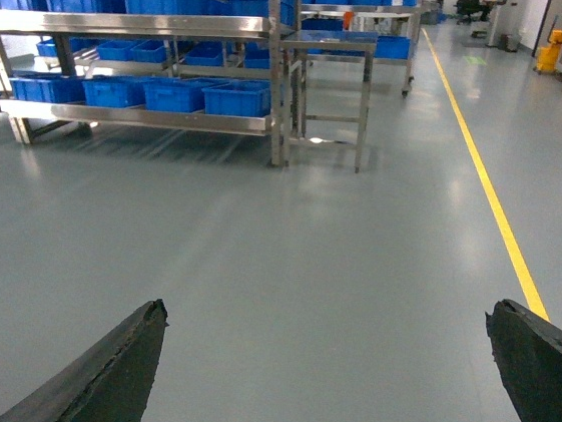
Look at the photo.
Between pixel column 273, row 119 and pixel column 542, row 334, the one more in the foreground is pixel column 542, row 334.
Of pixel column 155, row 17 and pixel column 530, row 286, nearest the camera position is pixel column 530, row 286.
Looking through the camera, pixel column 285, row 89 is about 2.45 m away.
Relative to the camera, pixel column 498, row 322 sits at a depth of 0.10 m.
